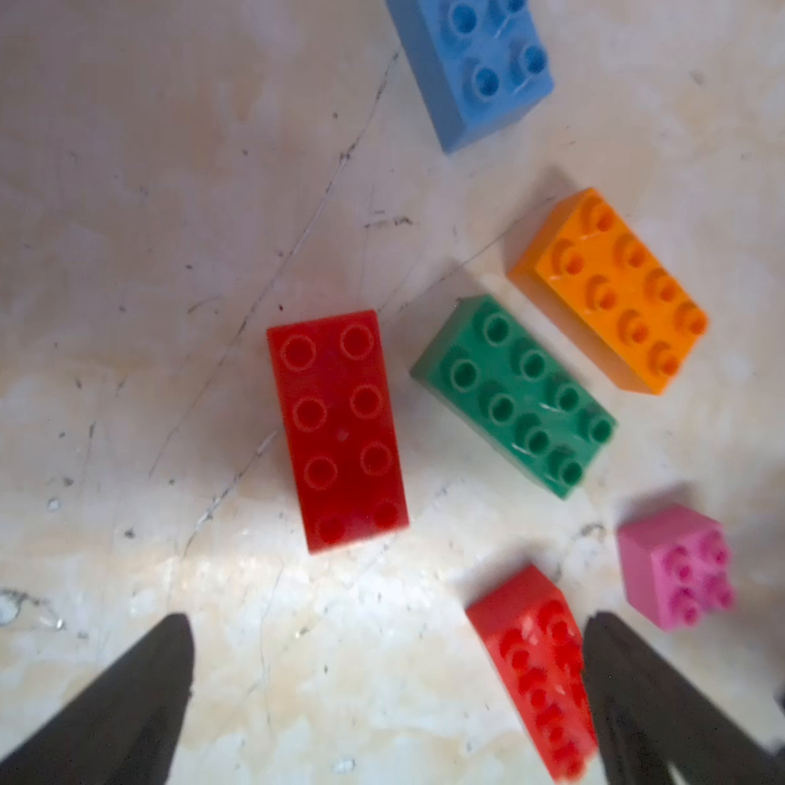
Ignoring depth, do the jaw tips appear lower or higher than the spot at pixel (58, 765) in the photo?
Higher

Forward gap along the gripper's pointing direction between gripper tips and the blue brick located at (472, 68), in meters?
0.087 meters

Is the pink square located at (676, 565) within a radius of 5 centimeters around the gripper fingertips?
No

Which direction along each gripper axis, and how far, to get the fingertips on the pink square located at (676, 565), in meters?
Right by 0.102 meters / down by 0.035 meters / forward by 0.050 meters

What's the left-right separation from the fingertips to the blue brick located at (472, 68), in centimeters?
Right by 2.4 centimeters

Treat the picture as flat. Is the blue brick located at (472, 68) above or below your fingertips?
Above

